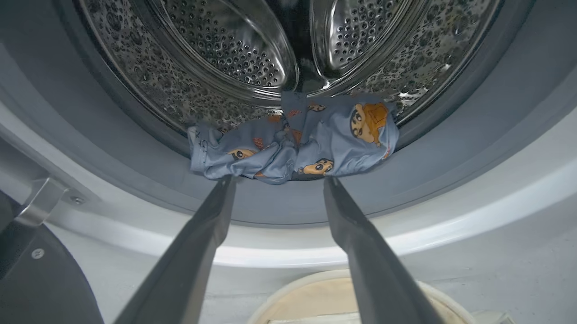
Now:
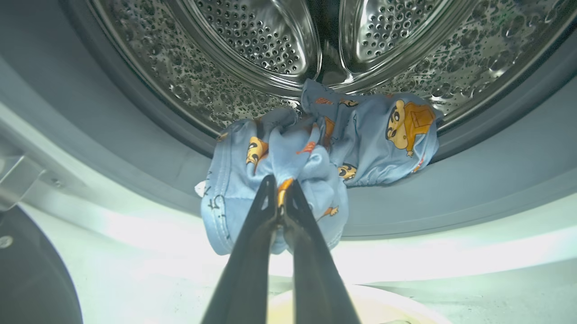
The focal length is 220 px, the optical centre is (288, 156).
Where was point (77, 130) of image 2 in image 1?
[97, 149]
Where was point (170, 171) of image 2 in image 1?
[176, 180]
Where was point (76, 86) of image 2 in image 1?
[94, 114]
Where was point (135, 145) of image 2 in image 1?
[144, 159]
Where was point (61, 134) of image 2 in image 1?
[85, 154]
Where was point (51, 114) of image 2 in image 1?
[76, 138]
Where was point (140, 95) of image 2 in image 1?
[144, 116]
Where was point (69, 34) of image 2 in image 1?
[85, 72]
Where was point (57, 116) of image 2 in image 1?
[81, 139]
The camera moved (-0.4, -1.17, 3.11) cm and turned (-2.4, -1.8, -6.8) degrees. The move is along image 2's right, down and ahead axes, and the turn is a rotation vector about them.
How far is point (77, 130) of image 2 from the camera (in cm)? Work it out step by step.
Match in image 1: (97, 149)
Lens distortion: too large to triangulate
Depth ≈ 12.8 cm
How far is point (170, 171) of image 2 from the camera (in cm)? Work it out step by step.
Match in image 1: (176, 180)
Lens distortion: small
Without the rotation = (176, 180) rotated by (2.4, 1.8, 6.8) degrees = (183, 158)
Disparity in x = 183 - 170 = 13 px
Pixels from centre = 183 - 288 = -105 px
Depth = (focal length * move right - pixels from centre * move ahead) / disparity = (220 * (-0.4) - (-105) * 3.11) / 13 = (-88 - (-326.55)) / 13 = 238.55 / 13 = 18.4 cm
